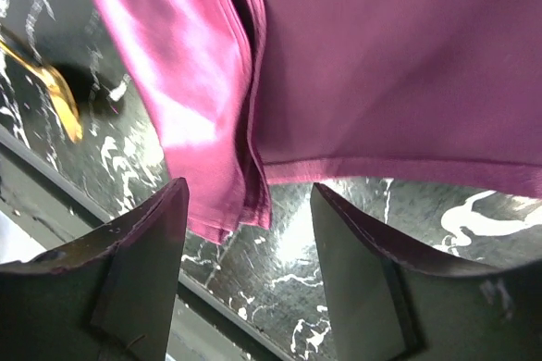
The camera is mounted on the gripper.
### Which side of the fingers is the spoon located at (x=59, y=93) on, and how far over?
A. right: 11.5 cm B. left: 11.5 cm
B

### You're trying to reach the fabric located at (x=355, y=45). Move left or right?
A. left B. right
B

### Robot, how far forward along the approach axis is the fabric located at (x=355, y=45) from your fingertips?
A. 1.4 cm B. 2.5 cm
B

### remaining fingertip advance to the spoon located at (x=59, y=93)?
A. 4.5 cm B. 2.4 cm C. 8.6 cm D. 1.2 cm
C

